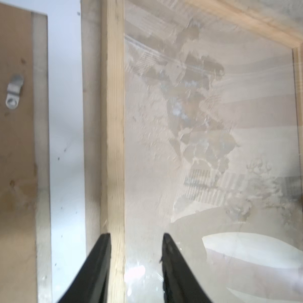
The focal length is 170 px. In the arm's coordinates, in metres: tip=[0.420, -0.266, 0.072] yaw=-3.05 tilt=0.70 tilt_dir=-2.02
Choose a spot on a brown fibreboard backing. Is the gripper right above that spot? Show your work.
Brown fibreboard backing: at (10, 157)
Going straight down, the gripper lands at: (110, 220)
Gap right in the picture ≈ -0.071 m
Gap up in the picture ≈ 0.047 m
Picture right, in the arm's axes = (cos(yaw), sin(yaw)) = (cos(-3.05), sin(-3.05)) = (-0.996, -0.091)
Picture up, in the arm's axes = (-sin(yaw), cos(yaw)) = (0.091, -0.996)
Move = gap right × picture right + gap up × picture up = -0.071 × (-0.996, -0.091) + 0.047 × (0.091, -0.996) = (0.075, -0.040) m
Goal = tip + move = (0.420, -0.266) + (0.075, -0.040) = (0.495, -0.306) m
Length of the move = √(0.075² + (-0.040)²) = 0.085 m
Lined up (within 0.02 m)? 0.085 ≥ 0.02, so no
